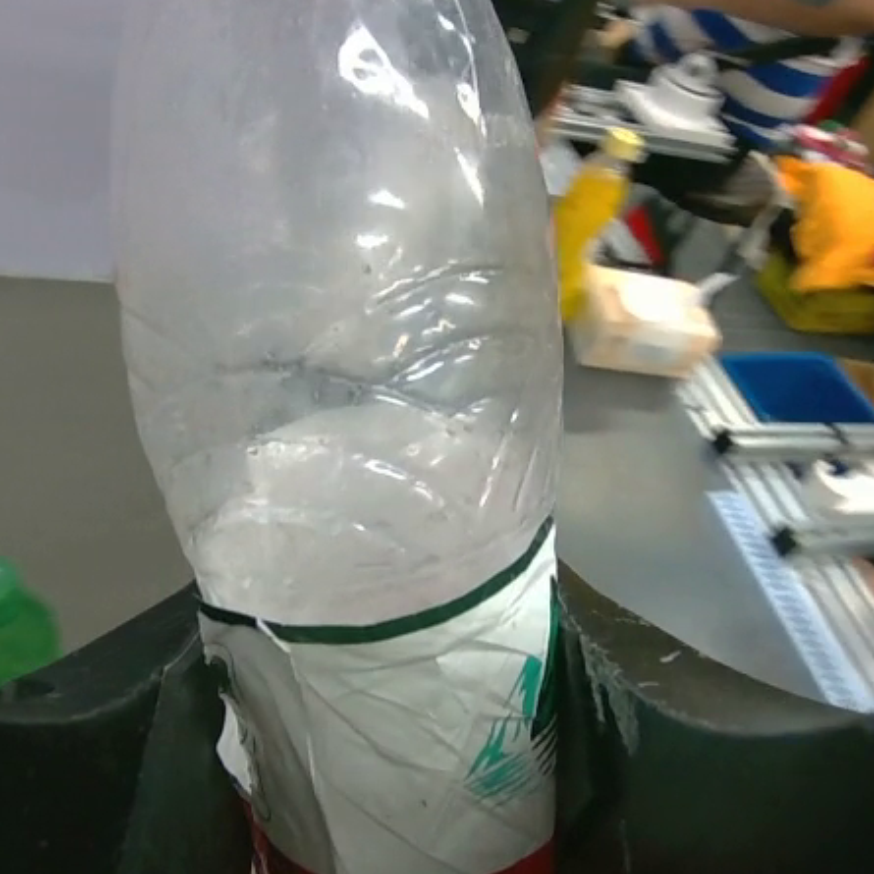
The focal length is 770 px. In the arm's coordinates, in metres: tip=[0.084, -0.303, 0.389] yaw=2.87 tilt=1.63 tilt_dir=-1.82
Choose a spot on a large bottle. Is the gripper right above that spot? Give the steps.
Large bottle: pixel (334, 279)
Going straight down, the gripper lands at: (392, 545)
Error right in the picture ≈ -0.023 m
Error up in the picture ≈ -0.024 m (measured in the arm's xy plane; from this camera angle, the point appears above the landing spot)
Picture right, in the arm's axes = (cos(yaw), sin(yaw)) = (cos(2.87), sin(2.87)) = (-0.963, 0.268)
Picture up, in the arm's axes = (-sin(yaw), cos(yaw)) = (-0.268, -0.963)
Move = error right * picture right + error up * picture up = -0.023 * (-0.963, 0.268) + (-0.024) * (-0.268, -0.963) = (0.029, 0.017) m
Target = tip + move = (0.084, -0.303) + (0.029, 0.017) = (0.113, -0.286) m
Distance to move = sqrt(0.029^2 + 0.017^2) = 0.034 m
Lined up (within 0.02 m)? 0.034 >= 0.02, so no
